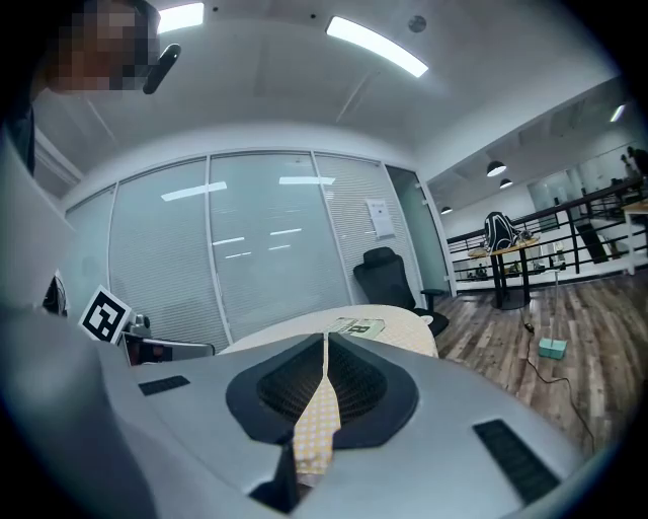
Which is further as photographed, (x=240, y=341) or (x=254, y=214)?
(x=254, y=214)

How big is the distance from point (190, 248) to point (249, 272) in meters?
0.52

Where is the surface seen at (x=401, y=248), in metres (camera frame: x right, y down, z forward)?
(0.949, -0.140, 1.781)

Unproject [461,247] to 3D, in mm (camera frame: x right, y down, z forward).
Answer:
(2463, -223, 2232)

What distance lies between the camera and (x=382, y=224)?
170.7 cm

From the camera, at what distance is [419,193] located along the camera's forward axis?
2311 millimetres

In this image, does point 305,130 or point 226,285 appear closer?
point 226,285

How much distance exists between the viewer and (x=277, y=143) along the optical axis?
1.40 meters

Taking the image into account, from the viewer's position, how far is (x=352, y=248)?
59.43 inches

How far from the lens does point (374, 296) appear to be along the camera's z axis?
53.25 inches

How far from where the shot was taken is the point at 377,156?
1928 millimetres

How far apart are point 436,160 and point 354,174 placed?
5.511 feet

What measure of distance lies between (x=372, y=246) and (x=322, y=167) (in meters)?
1.03

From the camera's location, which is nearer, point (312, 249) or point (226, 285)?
point (226, 285)

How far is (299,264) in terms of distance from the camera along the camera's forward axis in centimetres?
129.2

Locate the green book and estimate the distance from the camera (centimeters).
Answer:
(356, 327), 58.0 centimeters

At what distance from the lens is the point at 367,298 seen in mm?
1471

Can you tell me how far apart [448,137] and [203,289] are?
3.69 m
